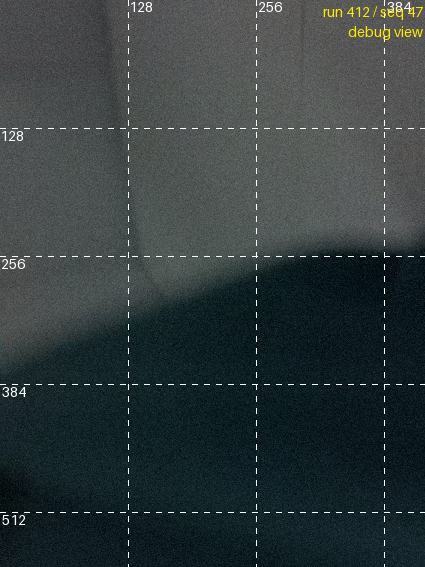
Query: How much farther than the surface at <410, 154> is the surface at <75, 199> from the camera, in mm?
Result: 734 mm
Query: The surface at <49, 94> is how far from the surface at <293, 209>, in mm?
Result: 621 mm
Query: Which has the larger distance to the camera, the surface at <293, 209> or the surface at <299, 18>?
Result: the surface at <293, 209>
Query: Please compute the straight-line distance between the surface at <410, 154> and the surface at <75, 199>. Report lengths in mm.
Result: 832 mm
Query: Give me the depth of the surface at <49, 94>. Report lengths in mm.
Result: 915 mm
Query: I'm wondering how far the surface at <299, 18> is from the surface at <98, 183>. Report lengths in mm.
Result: 725 mm
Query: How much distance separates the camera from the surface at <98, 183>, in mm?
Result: 1047 mm
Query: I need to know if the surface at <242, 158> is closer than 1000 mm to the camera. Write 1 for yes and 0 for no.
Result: 1
